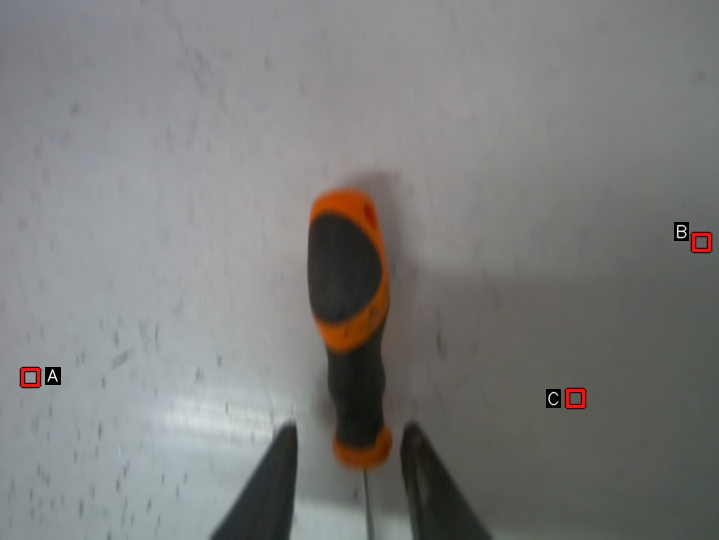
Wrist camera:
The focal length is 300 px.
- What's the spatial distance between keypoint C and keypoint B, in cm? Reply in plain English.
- Around 6.4 centimeters, point to point.
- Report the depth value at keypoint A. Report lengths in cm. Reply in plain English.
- Its depth is about 11.7 centimeters.
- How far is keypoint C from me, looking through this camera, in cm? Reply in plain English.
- Approximately 10.5 centimeters.
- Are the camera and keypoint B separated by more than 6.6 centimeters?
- Yes
